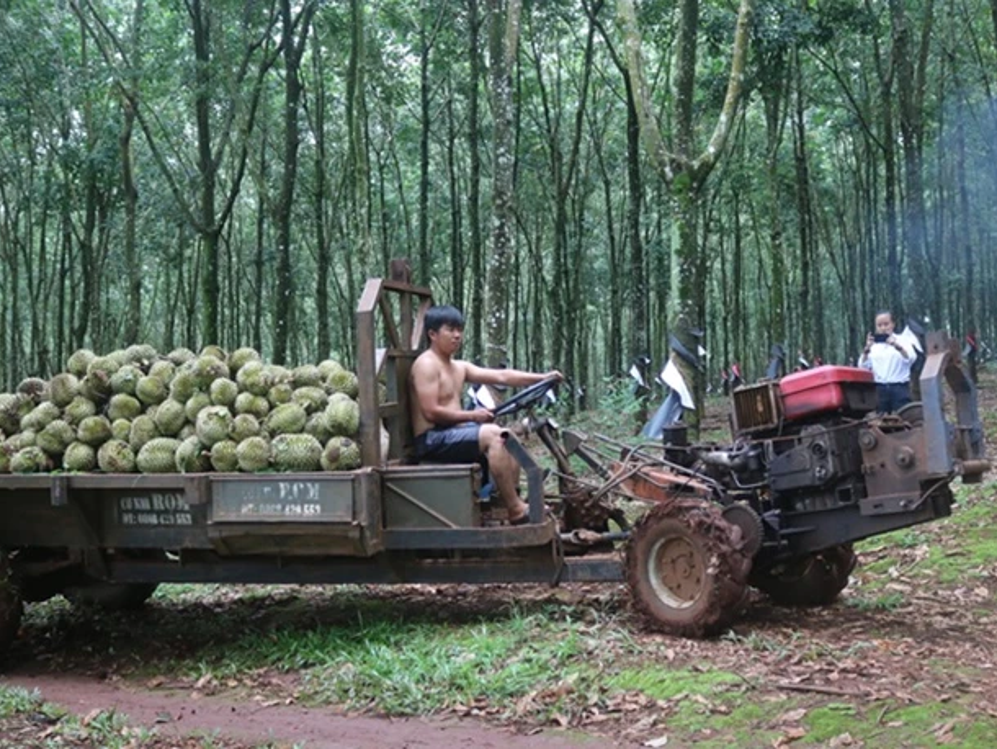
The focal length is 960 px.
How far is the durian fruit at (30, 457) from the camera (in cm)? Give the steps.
Edge pixels: (8, 465), (52, 463)
True size ≈ 28.6 cm
Size in the image = √((52 − 8)² + (465 − 463)²) = 44 px
Distance from the camera = focal length × true size / size in the image = 960 × 28.6 / 44 = 624.0 cm
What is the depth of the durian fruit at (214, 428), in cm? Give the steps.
Edge pixels: (211, 405), (211, 445)
True size ≈ 25.0 cm
Size in the image = 445 − 405 = 40 px
Distance from the camera = focal length × true size / size in the image = 960 × 25.0 / 40 = 600.0 cm
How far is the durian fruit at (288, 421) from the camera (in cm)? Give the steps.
Edge pixels: (266, 419), (307, 419)
True size ≈ 25.3 cm
Size in the image = 307 − 266 = 41 px
Distance from the camera = focal length × true size / size in the image = 960 × 25.3 / 41 = 592.4 cm
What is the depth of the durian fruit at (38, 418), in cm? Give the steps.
Edge pixels: (21, 430), (57, 407)
True size ≈ 29.0 cm
Size in the image = √((57 − 21)² + (430 − 407)²) = 43 px
Distance from the camera = focal length × true size / size in the image = 960 × 29.0 / 43 = 647.4 cm
